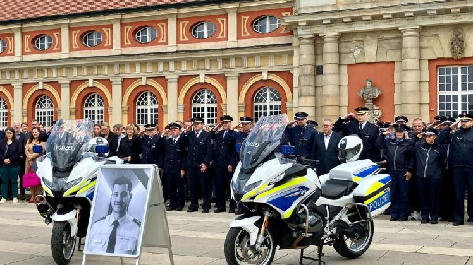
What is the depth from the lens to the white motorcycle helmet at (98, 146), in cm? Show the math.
Edge pixels: (87, 147), (109, 147)
True size across the view ≈ 31.9 cm
Apparent size = 109 − 87 = 22 px
Focal length ≈ 650 px
Distance from the camera = focal length × true size / apparent size = 650 × 31.9 / 22 = 942.5 cm
